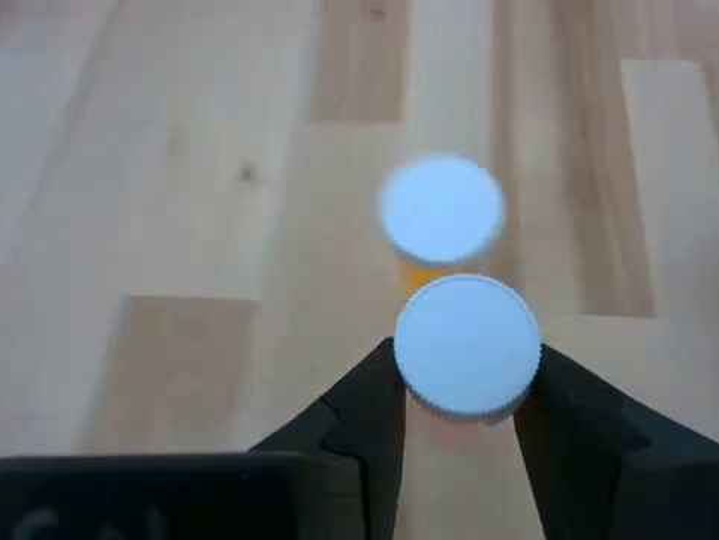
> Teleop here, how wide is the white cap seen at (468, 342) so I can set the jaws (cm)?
2.6
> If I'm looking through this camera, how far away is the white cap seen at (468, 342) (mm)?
87
